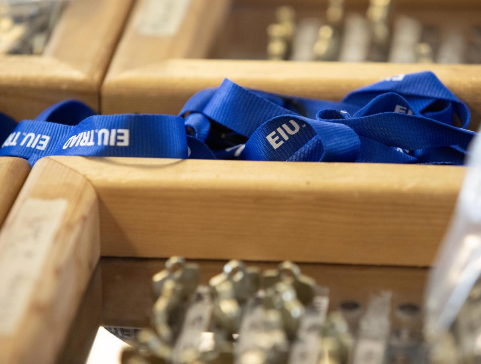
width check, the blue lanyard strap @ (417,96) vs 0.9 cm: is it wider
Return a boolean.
True
